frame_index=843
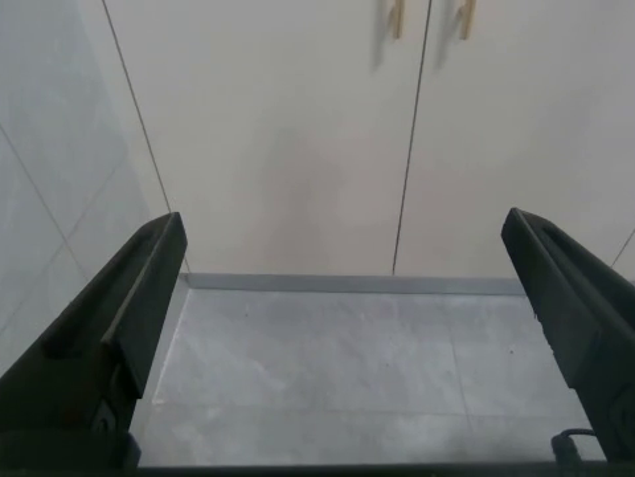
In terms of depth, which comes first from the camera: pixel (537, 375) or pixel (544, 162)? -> pixel (544, 162)
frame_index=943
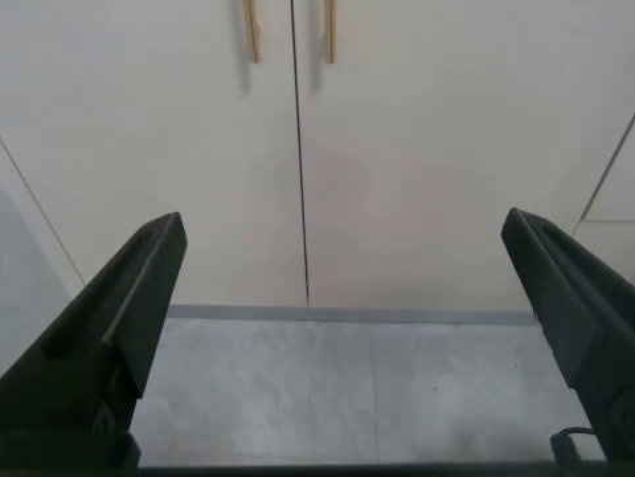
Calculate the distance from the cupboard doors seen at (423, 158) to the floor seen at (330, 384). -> 17.7 in
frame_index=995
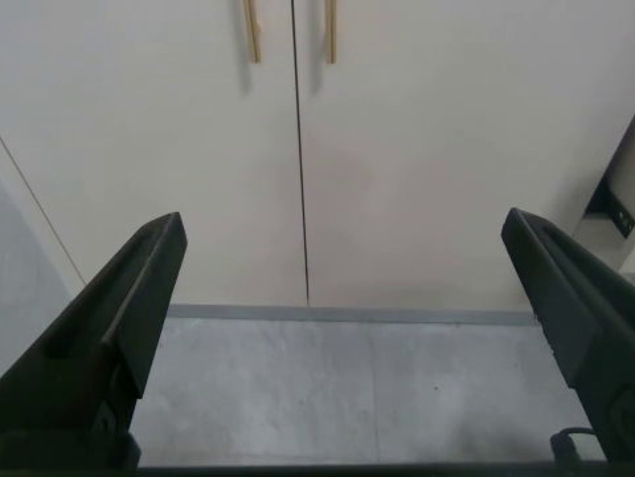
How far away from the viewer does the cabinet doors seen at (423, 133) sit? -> 21.6 in
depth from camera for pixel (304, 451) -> 27.4 in
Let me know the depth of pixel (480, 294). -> 29.6 in
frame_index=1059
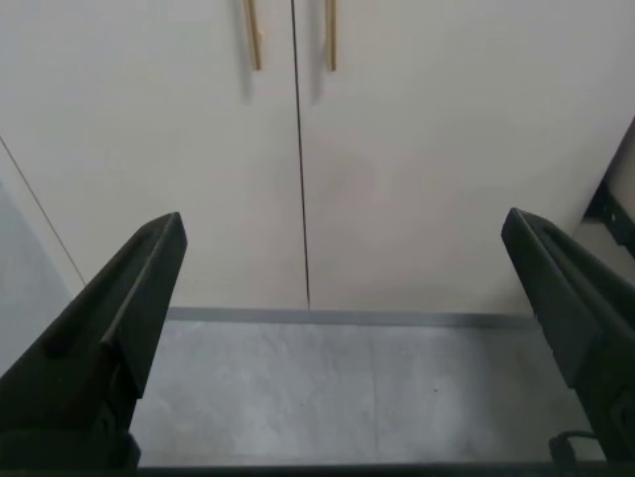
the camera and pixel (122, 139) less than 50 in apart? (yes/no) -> yes
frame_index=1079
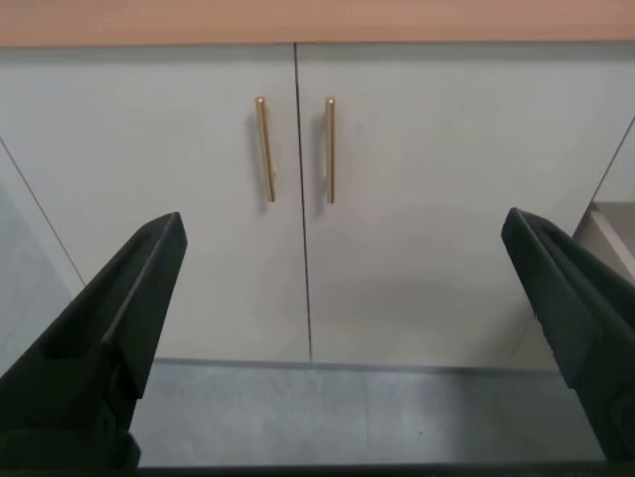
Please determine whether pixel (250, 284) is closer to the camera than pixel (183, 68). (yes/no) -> no
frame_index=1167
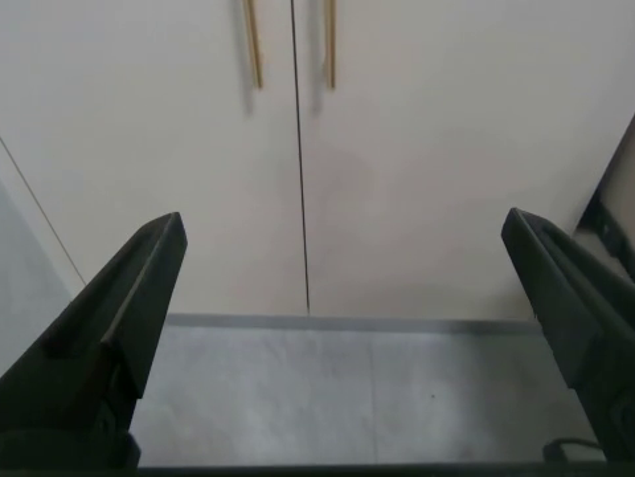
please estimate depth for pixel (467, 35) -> 18.4 in
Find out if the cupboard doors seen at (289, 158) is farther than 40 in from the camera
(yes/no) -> no
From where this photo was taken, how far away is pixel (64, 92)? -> 20.7 in
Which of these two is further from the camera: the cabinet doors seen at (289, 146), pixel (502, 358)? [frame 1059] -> pixel (502, 358)
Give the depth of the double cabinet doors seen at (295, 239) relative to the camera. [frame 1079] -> 26.7 in
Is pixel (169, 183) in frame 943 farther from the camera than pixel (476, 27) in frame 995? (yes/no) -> yes
